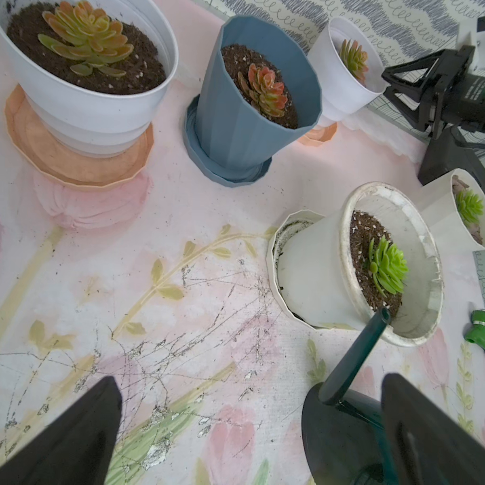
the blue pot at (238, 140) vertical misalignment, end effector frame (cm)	4.0 up
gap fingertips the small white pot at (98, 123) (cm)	23.0
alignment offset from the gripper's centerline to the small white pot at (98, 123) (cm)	12.7 to the left, 6.4 up
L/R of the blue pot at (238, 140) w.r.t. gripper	left
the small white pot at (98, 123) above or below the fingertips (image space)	above
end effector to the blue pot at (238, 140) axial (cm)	25.6
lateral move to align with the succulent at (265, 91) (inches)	0.7 to the right
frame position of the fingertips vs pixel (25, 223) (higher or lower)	lower
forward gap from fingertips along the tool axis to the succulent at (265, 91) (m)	0.282
